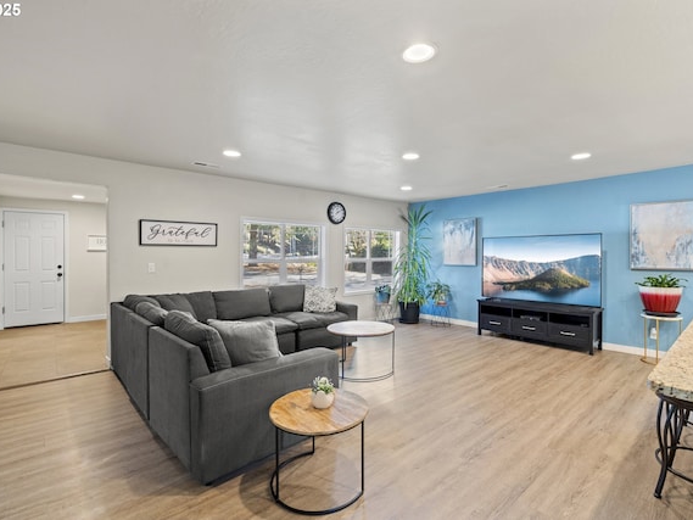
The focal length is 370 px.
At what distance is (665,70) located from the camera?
2.09 metres

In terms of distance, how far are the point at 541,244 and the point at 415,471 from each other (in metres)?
4.50

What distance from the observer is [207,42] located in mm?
1893

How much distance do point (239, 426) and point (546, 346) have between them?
468 cm

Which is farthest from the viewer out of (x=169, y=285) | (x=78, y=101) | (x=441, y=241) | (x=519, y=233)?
(x=441, y=241)

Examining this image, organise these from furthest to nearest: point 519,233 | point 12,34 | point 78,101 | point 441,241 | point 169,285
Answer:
1. point 441,241
2. point 519,233
3. point 169,285
4. point 78,101
5. point 12,34

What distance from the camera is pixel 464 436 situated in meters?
2.69

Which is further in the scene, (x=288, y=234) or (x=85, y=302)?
(x=85, y=302)

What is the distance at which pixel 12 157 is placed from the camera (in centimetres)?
369

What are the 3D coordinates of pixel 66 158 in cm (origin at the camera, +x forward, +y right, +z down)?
(398, -295, -106)

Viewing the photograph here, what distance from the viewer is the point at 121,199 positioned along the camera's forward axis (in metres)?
4.33

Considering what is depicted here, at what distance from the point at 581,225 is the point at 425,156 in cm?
286

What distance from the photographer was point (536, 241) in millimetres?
5680

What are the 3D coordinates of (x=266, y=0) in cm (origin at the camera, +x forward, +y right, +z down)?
(158, -34, -110)

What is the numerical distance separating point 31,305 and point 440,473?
7.55 meters

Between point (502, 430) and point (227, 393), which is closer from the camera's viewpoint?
point (227, 393)

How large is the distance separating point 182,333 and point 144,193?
276 centimetres

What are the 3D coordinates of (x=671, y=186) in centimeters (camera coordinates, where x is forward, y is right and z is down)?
(448, 400, -90)

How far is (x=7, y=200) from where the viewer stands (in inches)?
254

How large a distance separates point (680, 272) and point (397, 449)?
4324 millimetres

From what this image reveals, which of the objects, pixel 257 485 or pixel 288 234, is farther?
pixel 288 234

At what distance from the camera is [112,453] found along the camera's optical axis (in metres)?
2.50

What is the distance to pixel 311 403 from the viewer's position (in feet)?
7.17
